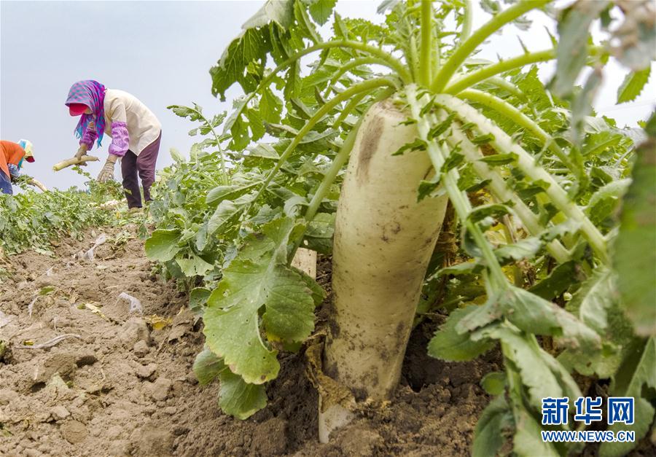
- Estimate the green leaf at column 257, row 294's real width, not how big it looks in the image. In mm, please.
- 97 millimeters
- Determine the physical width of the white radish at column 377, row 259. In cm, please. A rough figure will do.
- 9 centimeters
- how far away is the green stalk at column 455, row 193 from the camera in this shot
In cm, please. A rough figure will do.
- 45 centimeters
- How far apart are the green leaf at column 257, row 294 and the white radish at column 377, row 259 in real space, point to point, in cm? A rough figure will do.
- 12 centimeters
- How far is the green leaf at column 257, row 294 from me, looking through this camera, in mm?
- 588 millimeters
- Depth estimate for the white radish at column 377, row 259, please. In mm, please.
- 594 millimeters
